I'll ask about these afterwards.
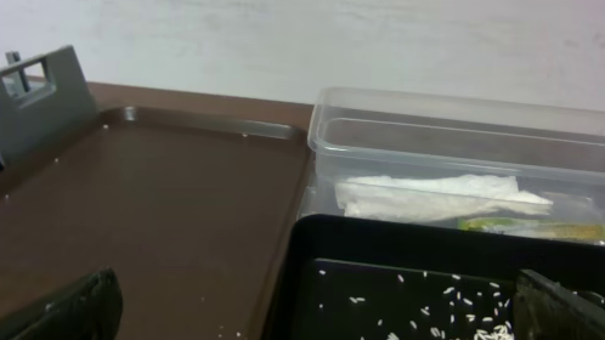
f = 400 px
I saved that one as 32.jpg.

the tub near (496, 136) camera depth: 416 millimetres
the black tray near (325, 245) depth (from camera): 331 millimetres
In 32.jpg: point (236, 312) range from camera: 285 millimetres
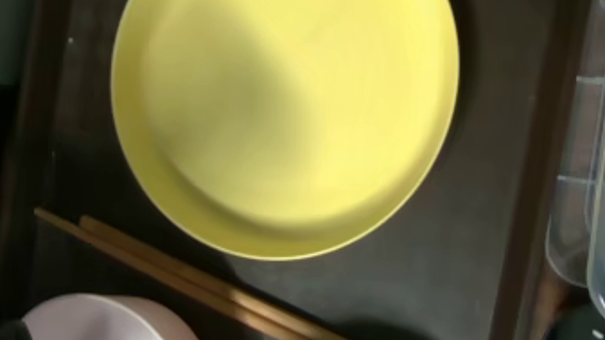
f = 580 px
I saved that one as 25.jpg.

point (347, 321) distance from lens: 299 millimetres
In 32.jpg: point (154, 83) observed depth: 645 millimetres
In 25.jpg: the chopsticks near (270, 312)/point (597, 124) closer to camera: point (597, 124)
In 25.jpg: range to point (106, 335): 346 millimetres
